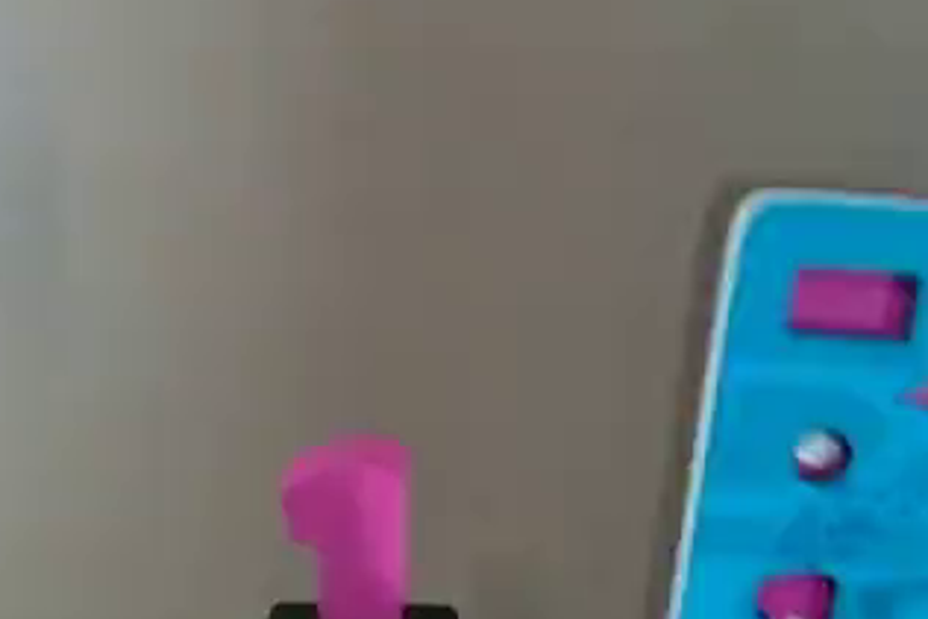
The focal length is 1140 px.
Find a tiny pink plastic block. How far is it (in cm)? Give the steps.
Position in the image: (838, 297)
Edge pixels: (794, 297), (914, 308)
Apparent size = sqrt((914 - 794)**2 + (308 - 297)**2) = 121 px
Actual size ~ 2.3 cm
Distance from the camera = focal length * actual size / apparent size = 1140 * 2.3 / 121 = 21.7 cm
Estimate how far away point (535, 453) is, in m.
0.238
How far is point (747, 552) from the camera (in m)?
0.237
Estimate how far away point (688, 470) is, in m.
0.238
